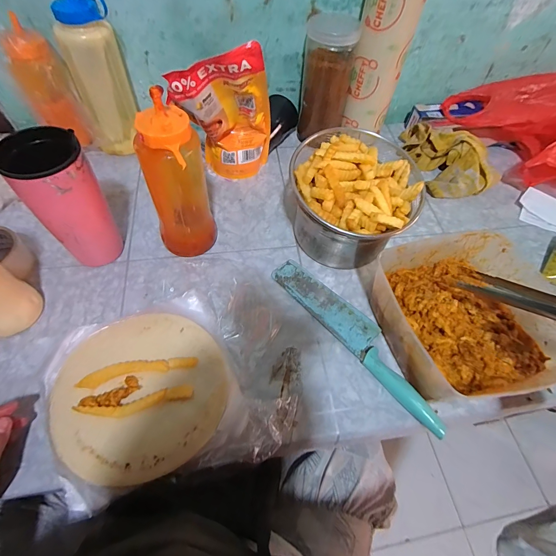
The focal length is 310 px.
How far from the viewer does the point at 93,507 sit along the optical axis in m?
0.321

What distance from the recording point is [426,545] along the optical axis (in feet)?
2.987

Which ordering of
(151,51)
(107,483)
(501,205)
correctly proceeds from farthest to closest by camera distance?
(501,205) → (151,51) → (107,483)

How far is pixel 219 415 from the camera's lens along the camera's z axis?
1.191 ft

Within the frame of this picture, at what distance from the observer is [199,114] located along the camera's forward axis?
466mm

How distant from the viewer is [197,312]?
17.27 inches

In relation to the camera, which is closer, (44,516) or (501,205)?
(44,516)

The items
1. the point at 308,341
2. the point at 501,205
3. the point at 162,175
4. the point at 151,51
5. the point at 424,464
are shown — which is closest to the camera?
the point at 162,175

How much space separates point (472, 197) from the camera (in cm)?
61.6

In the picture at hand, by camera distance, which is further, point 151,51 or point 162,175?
point 151,51

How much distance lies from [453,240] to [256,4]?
1.620 feet

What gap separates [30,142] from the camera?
0.370m

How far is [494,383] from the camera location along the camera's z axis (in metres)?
0.358

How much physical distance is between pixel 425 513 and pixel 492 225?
0.894 m

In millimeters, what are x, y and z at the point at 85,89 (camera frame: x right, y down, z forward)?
(-319, -313, 522)

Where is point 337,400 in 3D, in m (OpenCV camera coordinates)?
(0.076, 0.157, 0.403)

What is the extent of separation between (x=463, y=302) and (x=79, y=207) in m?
0.526

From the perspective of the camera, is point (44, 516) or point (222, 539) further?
point (44, 516)

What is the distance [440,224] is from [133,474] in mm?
594

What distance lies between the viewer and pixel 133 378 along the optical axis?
37.5 cm

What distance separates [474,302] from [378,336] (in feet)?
0.470

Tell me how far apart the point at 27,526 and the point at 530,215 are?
0.974 m

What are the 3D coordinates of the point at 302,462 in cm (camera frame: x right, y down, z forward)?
(4.0, 29.9, 51.0)
